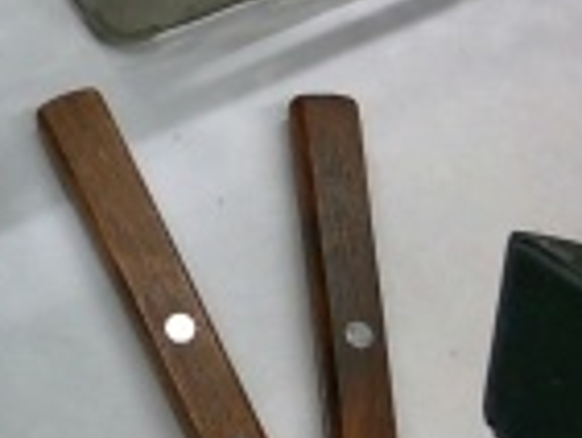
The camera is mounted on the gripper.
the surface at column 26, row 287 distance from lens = 18.2 cm.
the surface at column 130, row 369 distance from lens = 18.1 cm.
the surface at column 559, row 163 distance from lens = 24.2 cm.
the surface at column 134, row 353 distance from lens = 18.3 cm.
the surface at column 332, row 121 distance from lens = 21.4 cm.
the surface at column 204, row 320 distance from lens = 18.0 cm.
